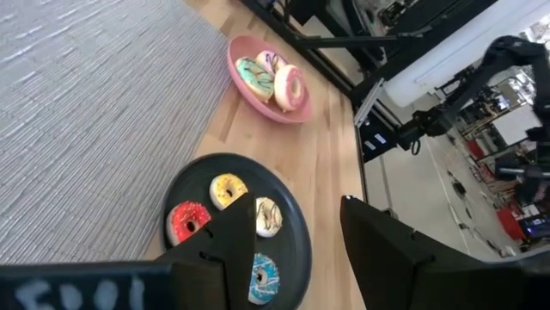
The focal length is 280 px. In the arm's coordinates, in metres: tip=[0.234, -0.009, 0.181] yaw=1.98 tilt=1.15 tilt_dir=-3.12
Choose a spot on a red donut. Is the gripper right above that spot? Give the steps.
Red donut: pixel (187, 219)
Going straight down, the gripper lands at: (135, 293)
Offset right in the picture ≈ 0.024 m
Offset up in the picture ≈ 0.067 m
Picture right, in the arm's axes = (cos(yaw), sin(yaw)) = (cos(1.98), sin(1.98)) = (-0.398, 0.917)
Picture up, in the arm's axes = (-sin(yaw), cos(yaw)) = (-0.917, -0.398)
Move = offset right × picture right + offset up × picture up = 0.024 × (-0.398, 0.917) + 0.067 × (-0.917, -0.398) = (-0.071, -0.005) m
Goal = tip + move = (0.234, -0.009) + (-0.071, -0.005) = (0.163, -0.014) m
Length of the move = √((-0.071)² + (-0.005)²) = 0.071 m
Lined up (within 0.02 m)? 0.071 ≥ 0.02, so no
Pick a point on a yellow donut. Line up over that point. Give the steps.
Yellow donut: pixel (228, 188)
Going straight down, the gripper lands at: (135, 293)
Offset right in the picture ≈ 0.065 m
Offset up in the picture ≈ 0.119 m
Picture right, in the arm's axes = (cos(yaw), sin(yaw)) = (cos(1.98), sin(1.98)) = (-0.398, 0.917)
Picture up, in the arm's axes = (-sin(yaw), cos(yaw)) = (-0.917, -0.398)
Move = offset right × picture right + offset up × picture up = 0.065 × (-0.398, 0.917) + 0.119 × (-0.917, -0.398) = (-0.135, 0.012) m
Goal = tip + move = (0.234, -0.009) + (-0.135, 0.012) = (0.099, 0.003) m
Length of the move = √((-0.135)² + 0.012²) = 0.136 m
Lined up before the move (within 0.02 m)? 0.136 ≥ 0.02, so no
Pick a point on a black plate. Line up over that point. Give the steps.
Black plate: pixel (287, 246)
Going straight down, the gripper lands at: (135, 293)
Offset right in the picture ≈ 0.163 m
Offset up in the picture ≈ 0.074 m
Picture right, in the arm's axes = (cos(yaw), sin(yaw)) = (cos(1.98), sin(1.98)) = (-0.398, 0.917)
Picture up, in the arm's axes = (-sin(yaw), cos(yaw)) = (-0.917, -0.398)
Move = offset right × picture right + offset up × picture up = 0.163 × (-0.398, 0.917) + 0.074 × (-0.917, -0.398) = (-0.133, 0.120) m
Goal = tip + move = (0.234, -0.009) + (-0.133, 0.120) = (0.101, 0.111) m
Length of the move = √((-0.133)² + 0.120²) = 0.179 m
Lined up before the move (within 0.02 m)? 0.179 ≥ 0.02, so no
